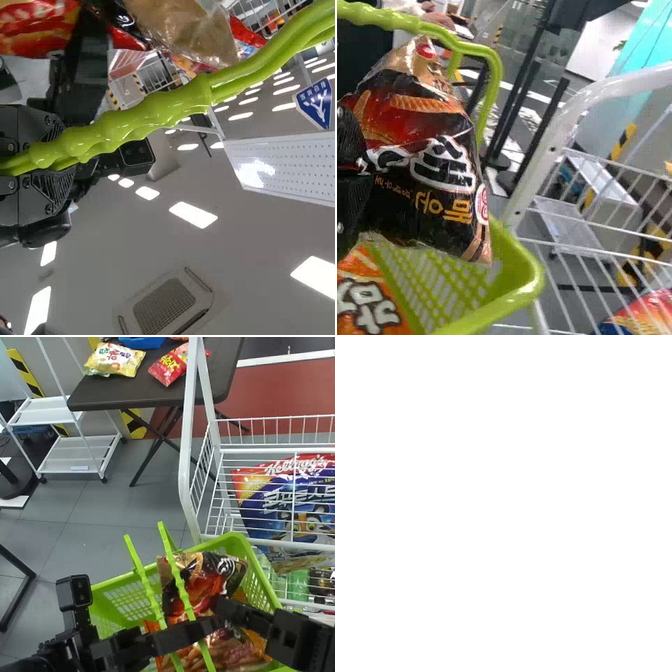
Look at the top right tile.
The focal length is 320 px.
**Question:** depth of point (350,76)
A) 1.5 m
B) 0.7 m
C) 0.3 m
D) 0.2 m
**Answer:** A) 1.5 m

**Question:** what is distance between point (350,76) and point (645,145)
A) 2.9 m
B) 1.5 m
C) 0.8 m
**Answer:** B) 1.5 m

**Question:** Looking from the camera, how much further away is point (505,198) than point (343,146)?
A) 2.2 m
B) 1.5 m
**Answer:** A) 2.2 m

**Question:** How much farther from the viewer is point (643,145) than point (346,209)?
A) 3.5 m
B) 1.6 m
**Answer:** B) 1.6 m

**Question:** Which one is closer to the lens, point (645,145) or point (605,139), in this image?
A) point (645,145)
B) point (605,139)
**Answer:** A) point (645,145)

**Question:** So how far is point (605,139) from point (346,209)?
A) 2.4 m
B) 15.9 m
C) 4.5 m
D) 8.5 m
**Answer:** A) 2.4 m

